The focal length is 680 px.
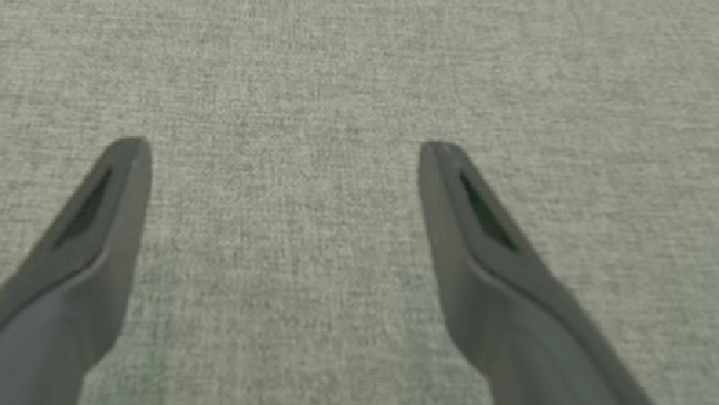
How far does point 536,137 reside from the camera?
0.508 feet

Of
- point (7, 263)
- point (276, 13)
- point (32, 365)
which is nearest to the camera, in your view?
point (32, 365)

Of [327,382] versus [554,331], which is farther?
[327,382]

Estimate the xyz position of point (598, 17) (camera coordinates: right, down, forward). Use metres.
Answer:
(0.064, -0.050, 0.184)

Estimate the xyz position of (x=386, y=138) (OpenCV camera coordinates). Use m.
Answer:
(0.006, -0.014, 0.147)

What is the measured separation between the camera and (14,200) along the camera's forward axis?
0.122 metres

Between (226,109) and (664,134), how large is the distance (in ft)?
0.328

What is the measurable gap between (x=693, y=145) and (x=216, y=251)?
11.1 cm

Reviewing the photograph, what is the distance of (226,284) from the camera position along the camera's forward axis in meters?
0.121

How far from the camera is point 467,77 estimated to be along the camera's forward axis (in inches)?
6.38

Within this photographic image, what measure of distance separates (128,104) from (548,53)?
0.104 metres

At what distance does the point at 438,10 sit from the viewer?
0.175 m

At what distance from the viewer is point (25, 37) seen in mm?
145

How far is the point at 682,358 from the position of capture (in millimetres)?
132

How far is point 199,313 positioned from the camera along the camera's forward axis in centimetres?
11.8

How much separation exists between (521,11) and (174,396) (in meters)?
0.131

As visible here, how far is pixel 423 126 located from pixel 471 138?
1.1 cm

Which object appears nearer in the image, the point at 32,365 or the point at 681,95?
the point at 32,365

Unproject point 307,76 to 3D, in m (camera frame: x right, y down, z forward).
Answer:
(-0.012, -0.029, 0.153)

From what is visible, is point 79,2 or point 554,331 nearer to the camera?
point 554,331

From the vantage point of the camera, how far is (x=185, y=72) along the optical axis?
0.484ft

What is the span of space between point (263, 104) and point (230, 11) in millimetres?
32

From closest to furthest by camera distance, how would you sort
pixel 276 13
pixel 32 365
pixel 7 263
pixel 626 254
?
pixel 32 365 → pixel 7 263 → pixel 626 254 → pixel 276 13
